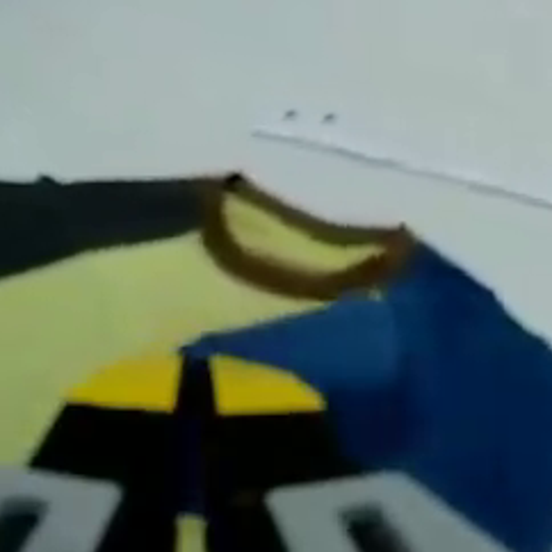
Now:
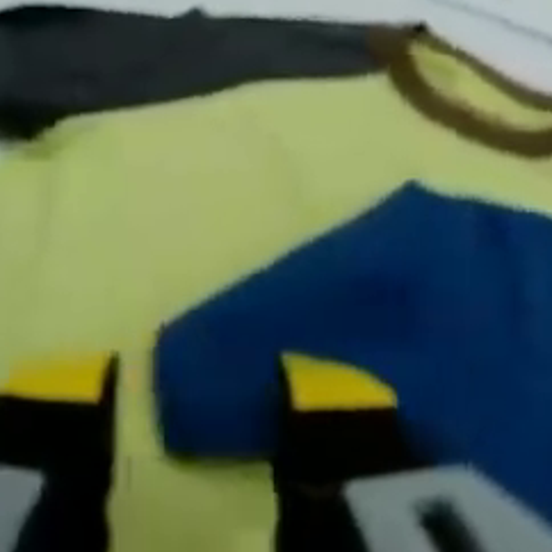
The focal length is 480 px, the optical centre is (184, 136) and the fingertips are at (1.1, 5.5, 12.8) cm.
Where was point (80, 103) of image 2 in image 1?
out of view
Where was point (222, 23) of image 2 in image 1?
[68, 191]
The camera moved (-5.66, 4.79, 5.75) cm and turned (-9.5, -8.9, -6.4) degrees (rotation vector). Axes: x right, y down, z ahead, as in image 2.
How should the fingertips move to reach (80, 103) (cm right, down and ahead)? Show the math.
In image 1: out of view, so can't triangulate
Depth by eye ≈ 26.1 cm
Right of the camera = (x − centre x) × depth / focal length = (80 − 184) × 26.1 / 480 = -5.7 cm
Down from the camera = (y − centre y) × depth / focal length = (103 − 136) × 26.1 / 480 = -1.8 cm
Offset = (right, down, depth) − fingertips = (-5.7, -1.8, 26.1) − (1.1, 5.5, 12.8) = (-6.8, -7.3, 13.3) cm
If I closed now, would that point be between the fingertips? no
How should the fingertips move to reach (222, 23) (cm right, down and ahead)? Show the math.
In image 1: (68, 191)
Lens distortion: small
With the camera's turn undone = (68, 191) rotated by (9.5, 8.9, 6.4) degrees = (144, 102)
Disparity in y = 102 − 23 = 79 px
Pixels from centre = 102 − 136 = -34 px
Depth = (focal length × move down − pixels from centre × move ahead) / disparity = (480 × 4.79 − (-34) × 5.75) / 79 = (2299.2 − (-195.5)) / 79 = 2494.7 / 79 = 31.6 cm
Right of the camera ≈ 2.5 cm
Down from the camera ≈ -7.6 cm
Offset = (right, down, depth) − fingertips = (2.5, -7.6, 31.6) − (1.1, 5.5, 12.8) = (1.4, -13.1, 18.8) cm
If I closed now, would that point be between the fingertips? no
